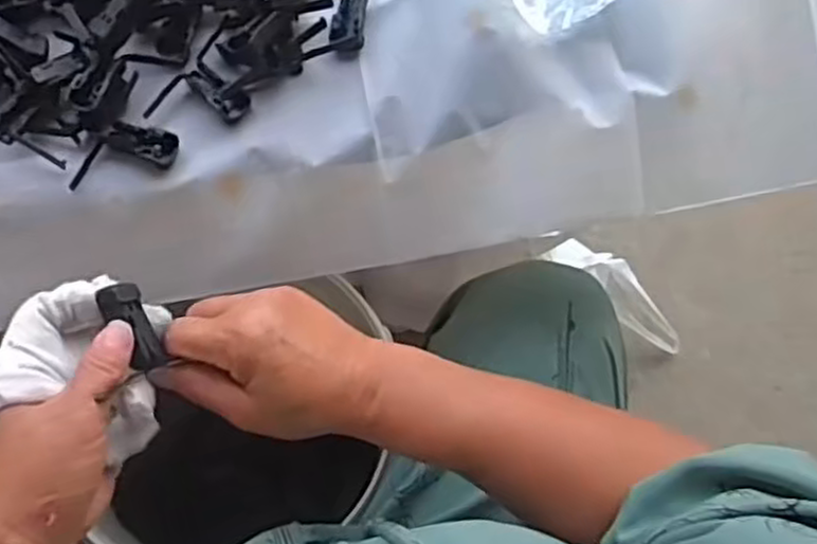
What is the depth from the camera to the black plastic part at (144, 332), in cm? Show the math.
Edge pixels: (110, 284), (154, 370)
True span across the view ≈ 5.0 cm
Span in pixels = √((154 − 110)² + (370 − 284)²) = 97 px
Focal length ≈ 790 px
Depth = focal length × true span ÷ span in pixels = 790 × 5.0 ÷ 97 = 40.7 cm
